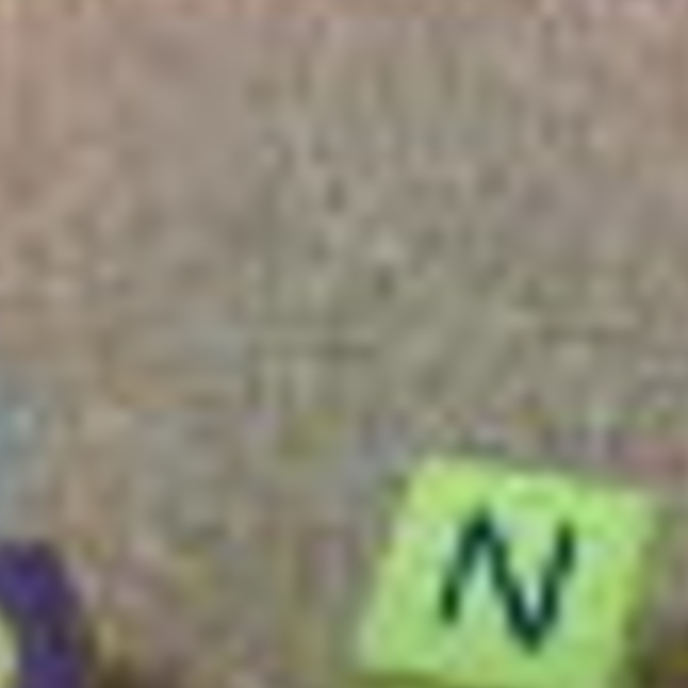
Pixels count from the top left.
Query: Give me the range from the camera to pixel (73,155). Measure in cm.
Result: Around 34.3 centimeters.
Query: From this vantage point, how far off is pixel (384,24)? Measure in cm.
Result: I'd say 36.0 centimeters.
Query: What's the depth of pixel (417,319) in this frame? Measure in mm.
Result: It's about 304 millimeters away.
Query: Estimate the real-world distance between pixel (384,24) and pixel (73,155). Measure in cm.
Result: I get 7.0 centimeters.
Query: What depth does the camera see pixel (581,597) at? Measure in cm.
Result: The depth is 21.9 centimeters.
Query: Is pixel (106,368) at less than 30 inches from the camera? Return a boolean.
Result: True
